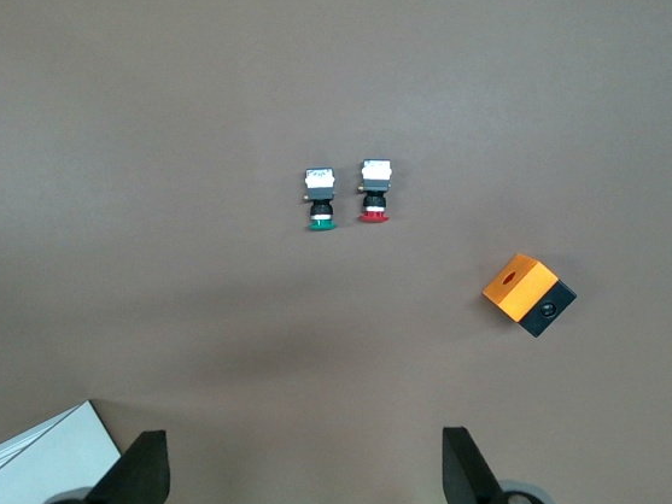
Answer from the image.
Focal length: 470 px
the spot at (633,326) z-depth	0.632 m
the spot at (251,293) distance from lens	0.651 m
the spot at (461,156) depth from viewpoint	0.612 m
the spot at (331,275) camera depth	0.643 m
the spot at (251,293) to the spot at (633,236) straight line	0.521 m
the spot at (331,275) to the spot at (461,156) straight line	0.234 m
